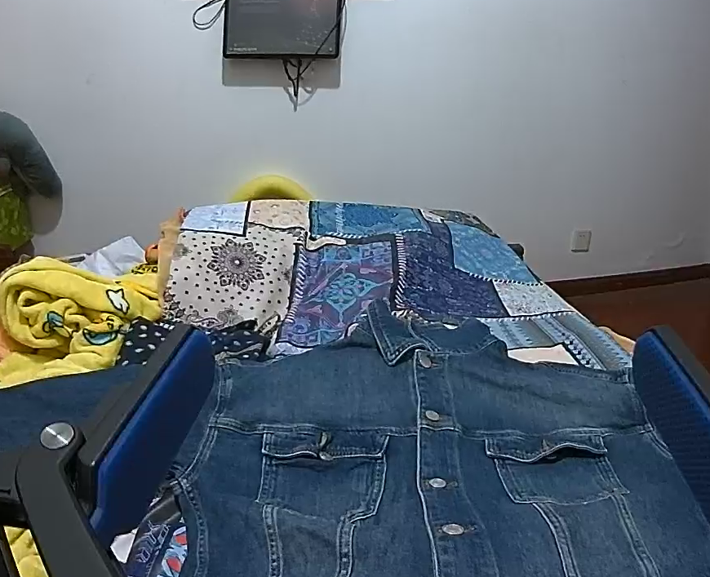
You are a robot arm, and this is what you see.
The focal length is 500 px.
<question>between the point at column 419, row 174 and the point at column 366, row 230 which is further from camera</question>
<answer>The point at column 419, row 174.</answer>
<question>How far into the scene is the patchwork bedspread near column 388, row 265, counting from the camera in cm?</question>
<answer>About 90.3 cm.</answer>
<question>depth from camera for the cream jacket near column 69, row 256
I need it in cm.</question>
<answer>Not visible.</answer>
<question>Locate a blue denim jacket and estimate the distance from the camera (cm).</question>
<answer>column 429, row 486, 44.6 cm</answer>
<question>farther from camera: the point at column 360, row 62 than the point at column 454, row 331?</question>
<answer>Yes.</answer>
